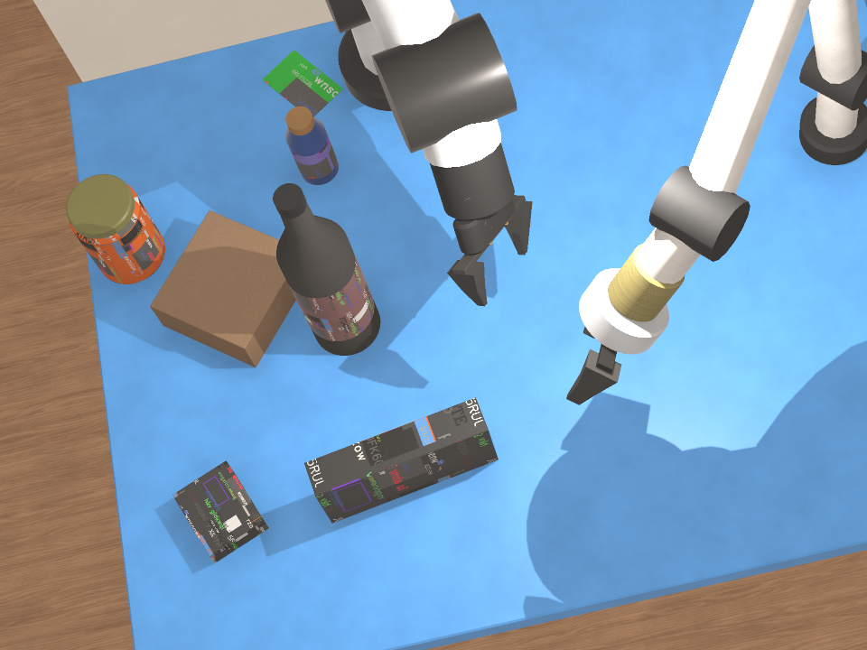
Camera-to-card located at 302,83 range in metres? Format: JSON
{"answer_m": 2.18}
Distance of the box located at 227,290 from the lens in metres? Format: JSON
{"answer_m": 2.02}
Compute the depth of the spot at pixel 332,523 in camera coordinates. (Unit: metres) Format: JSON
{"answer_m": 1.95}
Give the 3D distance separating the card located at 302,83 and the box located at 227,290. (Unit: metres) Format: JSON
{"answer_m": 0.31}
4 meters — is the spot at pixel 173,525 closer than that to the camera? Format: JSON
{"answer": true}
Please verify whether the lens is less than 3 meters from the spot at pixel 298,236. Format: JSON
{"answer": true}
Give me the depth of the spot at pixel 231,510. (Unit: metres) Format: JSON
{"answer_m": 1.95}
